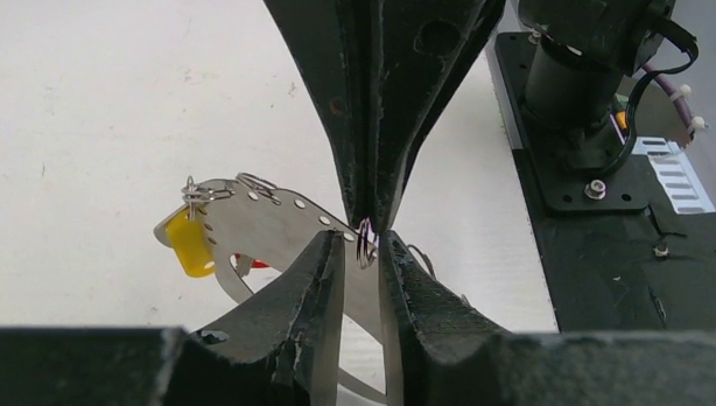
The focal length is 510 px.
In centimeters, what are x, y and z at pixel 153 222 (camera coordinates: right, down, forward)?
(-13.6, 1.2, 33.9)

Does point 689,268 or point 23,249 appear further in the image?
point 23,249

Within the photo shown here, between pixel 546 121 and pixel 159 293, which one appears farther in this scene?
pixel 546 121

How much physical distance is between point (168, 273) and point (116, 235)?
0.050 m

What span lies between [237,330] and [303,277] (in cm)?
2.9

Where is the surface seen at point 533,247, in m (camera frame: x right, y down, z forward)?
(0.111, 0.028, 0.318)

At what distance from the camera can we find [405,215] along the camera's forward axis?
0.335 meters

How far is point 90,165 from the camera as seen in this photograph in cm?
37.0

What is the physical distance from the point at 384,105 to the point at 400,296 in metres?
0.040

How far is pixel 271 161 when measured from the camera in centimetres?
36.7

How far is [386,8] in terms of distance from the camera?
87mm

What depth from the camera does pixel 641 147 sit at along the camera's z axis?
368 millimetres

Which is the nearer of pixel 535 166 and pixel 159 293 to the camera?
pixel 159 293

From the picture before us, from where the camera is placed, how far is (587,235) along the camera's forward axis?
0.324 m

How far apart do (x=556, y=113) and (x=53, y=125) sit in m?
0.383

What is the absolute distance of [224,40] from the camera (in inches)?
17.83

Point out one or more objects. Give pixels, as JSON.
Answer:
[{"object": "split ring", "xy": [366, 242]}]

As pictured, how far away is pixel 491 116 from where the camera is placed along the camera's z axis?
39.0 cm
